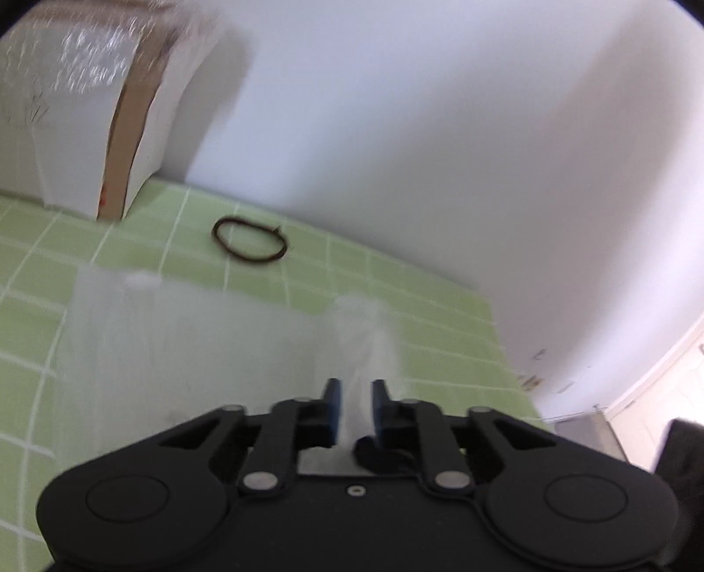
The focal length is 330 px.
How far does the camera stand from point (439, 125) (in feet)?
0.889

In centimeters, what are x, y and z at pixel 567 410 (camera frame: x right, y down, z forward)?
(81.9, 43.5, 105.4)

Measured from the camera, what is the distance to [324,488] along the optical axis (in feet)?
0.186

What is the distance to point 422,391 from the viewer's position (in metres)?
0.251

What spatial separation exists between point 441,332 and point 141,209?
0.968ft

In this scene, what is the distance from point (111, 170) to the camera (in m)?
0.149

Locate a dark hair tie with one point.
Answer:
[251,242]

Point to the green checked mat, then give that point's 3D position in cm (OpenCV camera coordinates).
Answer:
(396, 299), at (3.5, -0.1, 31.7)

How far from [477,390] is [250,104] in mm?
328

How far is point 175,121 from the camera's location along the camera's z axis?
0.705ft

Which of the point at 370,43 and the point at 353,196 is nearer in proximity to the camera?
the point at 370,43

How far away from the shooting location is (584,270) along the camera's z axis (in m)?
0.462

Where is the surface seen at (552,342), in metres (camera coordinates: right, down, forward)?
(0.413, 0.091, 0.614)

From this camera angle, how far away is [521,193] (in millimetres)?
340

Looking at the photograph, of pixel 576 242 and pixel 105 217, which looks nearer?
pixel 105 217

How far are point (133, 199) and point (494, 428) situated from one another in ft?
0.852

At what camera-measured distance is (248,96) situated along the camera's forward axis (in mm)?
220

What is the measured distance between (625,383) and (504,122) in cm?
137.6

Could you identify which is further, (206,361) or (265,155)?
(265,155)
